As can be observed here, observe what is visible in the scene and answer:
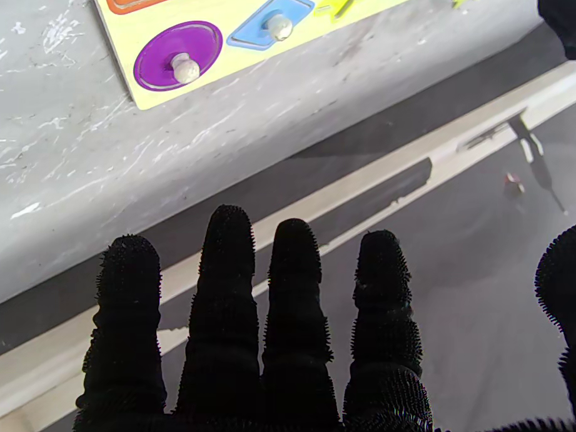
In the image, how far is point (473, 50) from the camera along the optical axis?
2.009 ft

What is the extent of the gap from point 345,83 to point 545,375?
27.95 inches

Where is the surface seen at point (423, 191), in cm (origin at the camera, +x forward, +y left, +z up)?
(64.6, -25.6, 4.6)

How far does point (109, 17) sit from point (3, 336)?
0.428 meters

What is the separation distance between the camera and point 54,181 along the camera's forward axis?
22.7 cm

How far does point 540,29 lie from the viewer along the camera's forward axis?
81.8cm

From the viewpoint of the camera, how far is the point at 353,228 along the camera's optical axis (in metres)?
0.591

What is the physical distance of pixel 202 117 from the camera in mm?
263

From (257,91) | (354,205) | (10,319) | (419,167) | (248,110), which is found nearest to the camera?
(257,91)

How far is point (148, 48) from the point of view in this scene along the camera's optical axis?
6.18 inches

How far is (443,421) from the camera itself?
0.589m

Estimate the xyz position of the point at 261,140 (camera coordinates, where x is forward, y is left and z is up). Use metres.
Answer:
(0.408, 0.031, 0.089)

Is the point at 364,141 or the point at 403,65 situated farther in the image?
the point at 364,141

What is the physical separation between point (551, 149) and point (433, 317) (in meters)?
0.505

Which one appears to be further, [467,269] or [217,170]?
[467,269]

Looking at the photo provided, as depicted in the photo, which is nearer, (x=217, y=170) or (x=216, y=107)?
(x=216, y=107)

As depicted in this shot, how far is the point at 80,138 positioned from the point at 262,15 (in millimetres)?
124

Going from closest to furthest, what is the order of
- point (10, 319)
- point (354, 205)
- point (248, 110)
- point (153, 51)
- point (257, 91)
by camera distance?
point (153, 51)
point (257, 91)
point (248, 110)
point (10, 319)
point (354, 205)

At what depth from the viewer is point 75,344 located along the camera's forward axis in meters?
0.413

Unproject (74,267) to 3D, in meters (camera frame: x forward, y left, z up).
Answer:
(0.432, 0.269, -0.065)

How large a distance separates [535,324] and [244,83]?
29.84 inches

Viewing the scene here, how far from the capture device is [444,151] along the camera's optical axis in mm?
675

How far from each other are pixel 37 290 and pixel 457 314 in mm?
666
